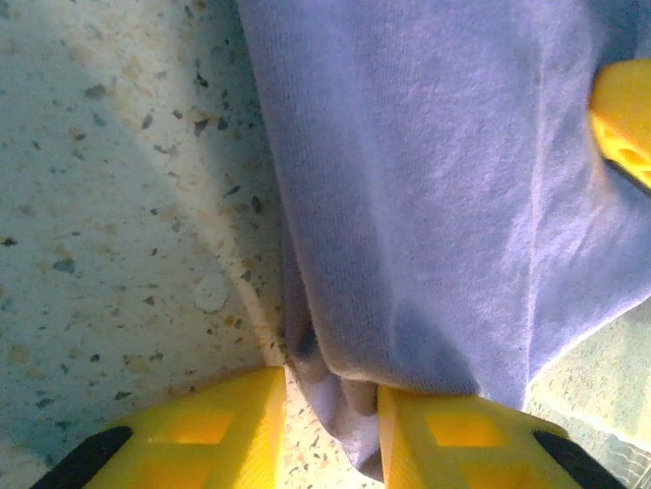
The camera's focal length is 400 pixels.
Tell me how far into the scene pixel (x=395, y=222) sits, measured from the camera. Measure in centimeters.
7.6 cm.
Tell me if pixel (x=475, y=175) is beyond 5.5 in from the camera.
Nope
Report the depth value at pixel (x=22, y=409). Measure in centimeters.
Roughly 6.4 cm from the viewpoint.
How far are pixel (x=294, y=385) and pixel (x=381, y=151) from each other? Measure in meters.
Straight line: 0.061 m.
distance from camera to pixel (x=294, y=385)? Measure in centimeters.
It's about 9.8 cm away.
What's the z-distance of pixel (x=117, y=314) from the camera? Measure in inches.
I'd say 2.7 in.
